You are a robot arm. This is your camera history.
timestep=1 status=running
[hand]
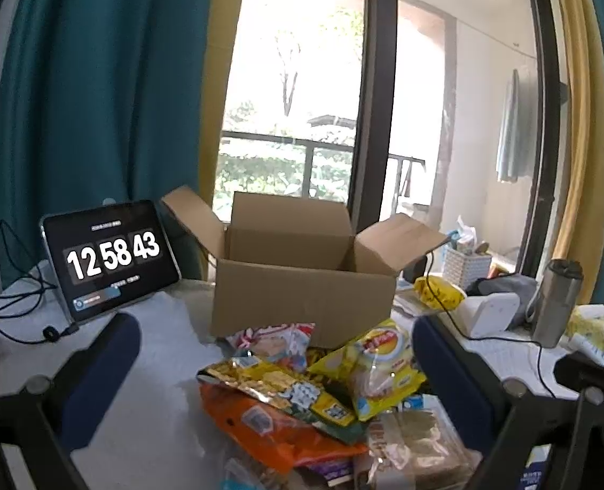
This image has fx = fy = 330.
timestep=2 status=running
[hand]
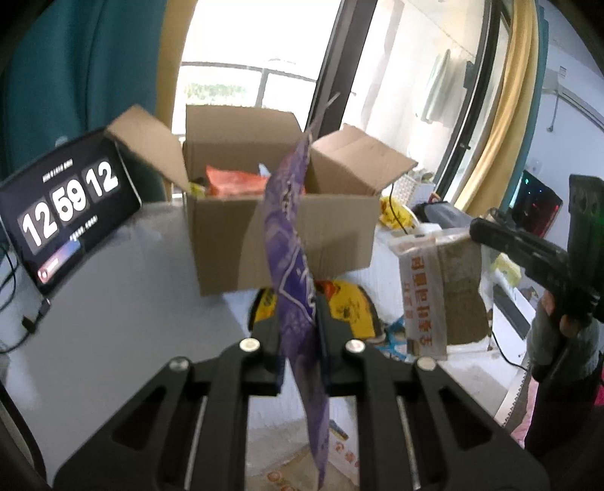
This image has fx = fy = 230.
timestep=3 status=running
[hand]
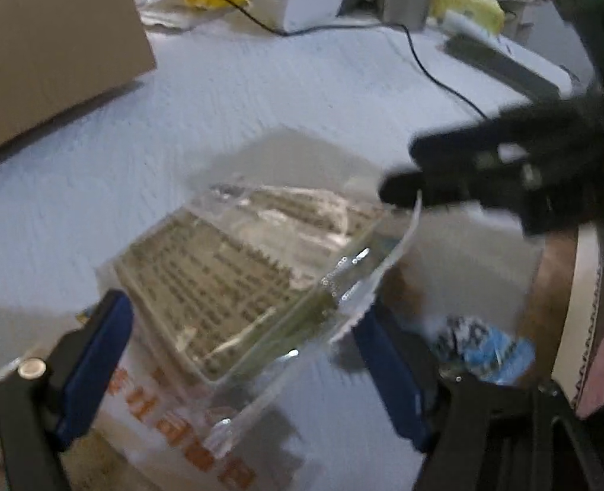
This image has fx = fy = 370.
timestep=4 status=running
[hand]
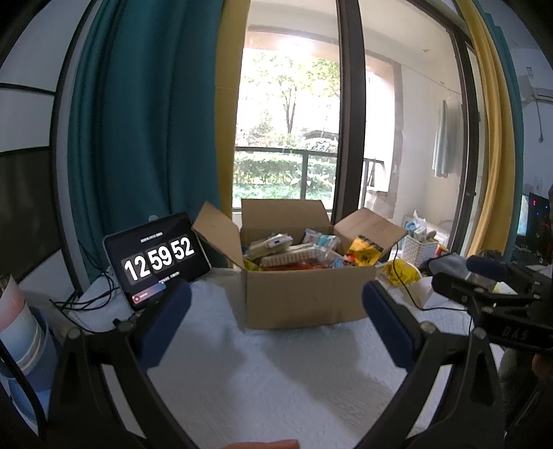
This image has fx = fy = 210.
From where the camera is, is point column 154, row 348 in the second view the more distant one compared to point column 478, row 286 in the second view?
yes
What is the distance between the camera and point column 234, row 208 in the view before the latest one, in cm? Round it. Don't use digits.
fifteen centimetres
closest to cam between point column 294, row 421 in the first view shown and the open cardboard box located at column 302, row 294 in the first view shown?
point column 294, row 421 in the first view shown
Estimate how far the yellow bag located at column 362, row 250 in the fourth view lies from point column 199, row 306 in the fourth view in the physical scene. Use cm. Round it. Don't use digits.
thirty-nine centimetres
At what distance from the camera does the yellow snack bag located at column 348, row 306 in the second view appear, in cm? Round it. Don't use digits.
twenty-nine centimetres
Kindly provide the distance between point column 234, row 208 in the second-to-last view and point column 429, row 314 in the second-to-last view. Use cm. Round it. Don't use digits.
twelve centimetres
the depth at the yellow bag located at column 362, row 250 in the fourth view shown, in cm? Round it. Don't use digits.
forty-five centimetres
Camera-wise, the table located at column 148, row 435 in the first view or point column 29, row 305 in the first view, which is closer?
the table located at column 148, row 435 in the first view
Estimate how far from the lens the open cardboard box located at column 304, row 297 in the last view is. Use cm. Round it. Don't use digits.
thirty-six centimetres
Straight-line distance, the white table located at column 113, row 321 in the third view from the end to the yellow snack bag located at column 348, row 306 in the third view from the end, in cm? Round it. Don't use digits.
thirty centimetres
